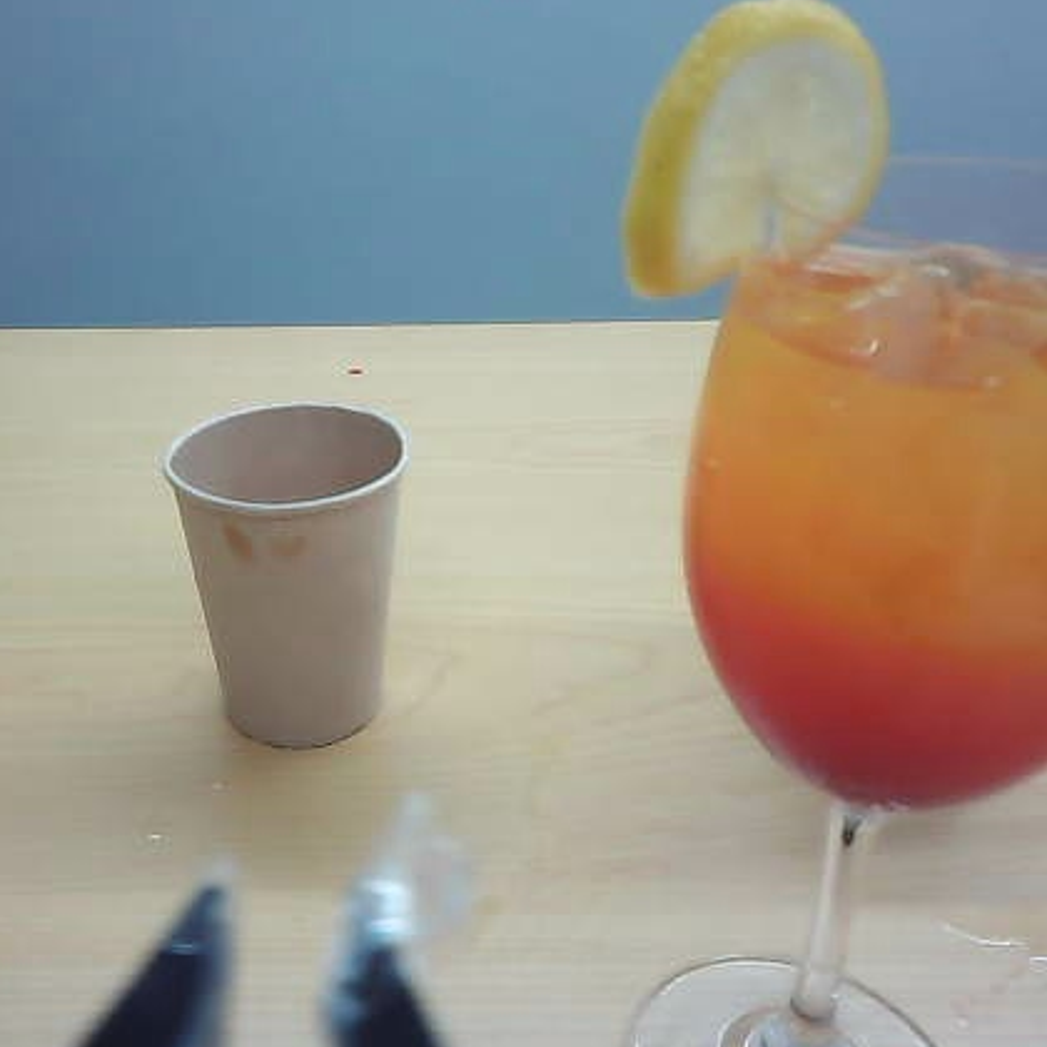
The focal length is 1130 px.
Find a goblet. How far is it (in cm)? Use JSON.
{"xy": [933, 602], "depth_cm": 15.6}
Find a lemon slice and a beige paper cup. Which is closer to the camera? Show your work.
Lemon slice: pixel (759, 140), depth ≈ 16.9 cm
Beige paper cup: pixel (292, 564), depth ≈ 32.4 cm
Depths: 16.9 < 32.4
Answer: lemon slice
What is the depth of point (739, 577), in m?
0.173
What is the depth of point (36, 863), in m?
0.322
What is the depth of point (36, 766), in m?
0.359
